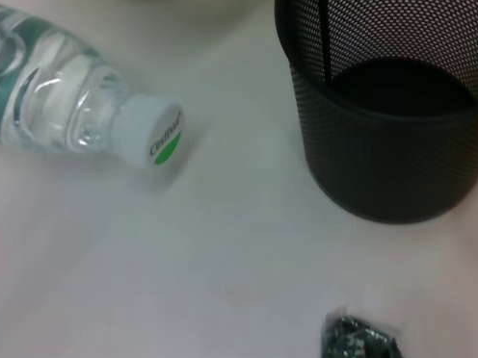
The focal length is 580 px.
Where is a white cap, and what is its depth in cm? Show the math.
Pixel: (147, 126)
Edge pixels: (134, 166), (157, 97)
Apparent span = sqrt((157 - 134)^2 + (166 - 97)^2) = 73 px
Real span: about 3.0 cm
Depth = focal length * real span / apparent span = 580 * 3.0 / 73 = 23.8 cm
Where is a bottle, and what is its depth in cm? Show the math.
Pixel: (28, 85)
Edge pixels: (31, 148), (70, 34)
Apparent span = sqrt((70 - 31)^2 + (148 - 34)^2) = 120 px
Real span: about 5.4 cm
Depth = focal length * real span / apparent span = 580 * 5.4 / 120 = 26.1 cm
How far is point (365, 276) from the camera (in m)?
0.242
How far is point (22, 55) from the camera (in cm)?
25.0
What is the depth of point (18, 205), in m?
0.280
